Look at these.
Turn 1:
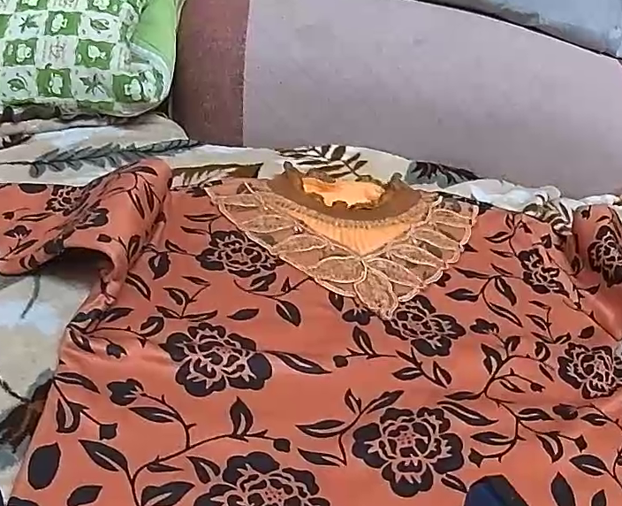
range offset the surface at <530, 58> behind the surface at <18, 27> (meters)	0.18
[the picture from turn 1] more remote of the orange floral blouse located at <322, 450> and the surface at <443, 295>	surface at <443, 295>
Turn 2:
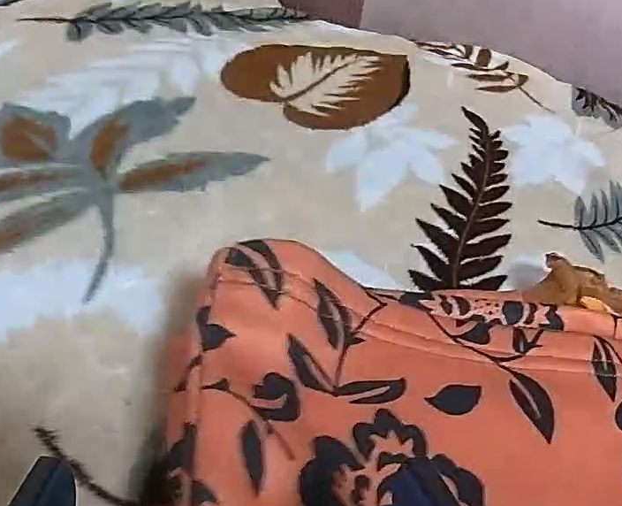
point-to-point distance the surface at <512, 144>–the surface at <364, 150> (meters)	0.13
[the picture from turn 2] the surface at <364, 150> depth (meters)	0.32
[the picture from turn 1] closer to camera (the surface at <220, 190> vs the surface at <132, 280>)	surface at <132, 280>
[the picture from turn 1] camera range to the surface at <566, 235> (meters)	0.60
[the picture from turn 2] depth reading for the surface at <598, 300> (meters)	0.25
